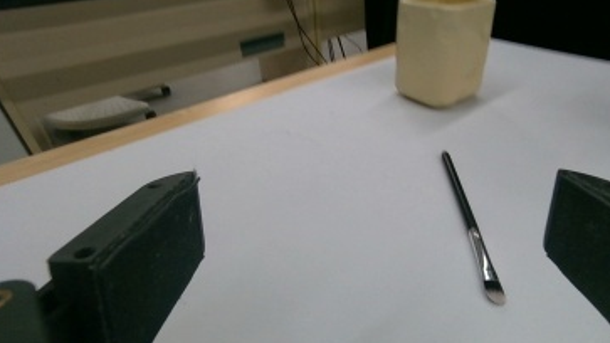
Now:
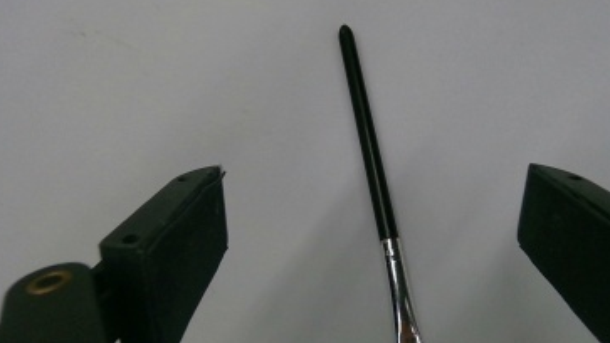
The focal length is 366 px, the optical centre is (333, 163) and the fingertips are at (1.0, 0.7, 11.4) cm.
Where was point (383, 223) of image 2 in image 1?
[469, 220]
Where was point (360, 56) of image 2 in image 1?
[455, 166]
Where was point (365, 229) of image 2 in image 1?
[453, 230]
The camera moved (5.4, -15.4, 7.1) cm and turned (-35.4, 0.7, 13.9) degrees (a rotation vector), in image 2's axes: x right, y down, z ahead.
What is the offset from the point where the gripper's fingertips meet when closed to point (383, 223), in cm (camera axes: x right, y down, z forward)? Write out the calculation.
Same point in image 1: (469, 220)
Lens distortion: small
With the camera's turn undone = (469, 220) rotated by (35.4, -0.7, -13.9) degrees = (462, -59)
Disparity in y = -59 - 223 = -282 px
Pixels from centre = -59 - 163 = -222 px
Depth = (focal length * move down - pixels from centre * move ahead) / disparity = (366 * (-15.4) - (-222) * 7.1) / (-282) = (-5636.4 - (-1576.2)) / (-282) = -4060.2 / (-282) = 14.4 cm
Right of the camera = (x - centre x) * depth / focal length = (383 - 333) * 14.4 / 366 = 2.0 cm
Down from the camera = (y - centre y) * depth / focal length = (223 - 163) * 14.4 / 366 = 2.4 cm
Offset = (right, down, depth) - fingertips = (2.0, 2.4, 14.4) - (1.0, 0.7, 11.4) = (1.0, 1.7, 3.0) cm
Is that point where the fingertips would close? no
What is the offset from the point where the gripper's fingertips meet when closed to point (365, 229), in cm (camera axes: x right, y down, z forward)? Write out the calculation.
Same point in image 1: (453, 230)
Lens distortion: small
With the camera's turn undone = (453, 230) rotated by (35.4, -0.7, -13.9) degrees = (445, -41)
Disparity in y = -41 - 229 = -270 px
Pixels from centre = -41 - 163 = -204 px
Depth = (focal length * move down - pixels from centre * move ahead) / disparity = (366 * (-15.4) - (-204) * 7.1) / (-270) = (-5636.4 - (-1448.4)) / (-270) = -4188 / (-270) = 15.5 cm
Right of the camera = (x - centre x) * depth / focal length = (365 - 333) * 15.5 / 366 = 1.4 cm
Down from the camera = (y - centre y) * depth / focal length = (229 - 163) * 15.5 / 366 = 2.8 cm
Offset = (right, down, depth) - fingertips = (1.4, 2.8, 15.5) - (1.0, 0.7, 11.4) = (0.4, 2.1, 4.1) cm
Is that point where the fingertips would close? no
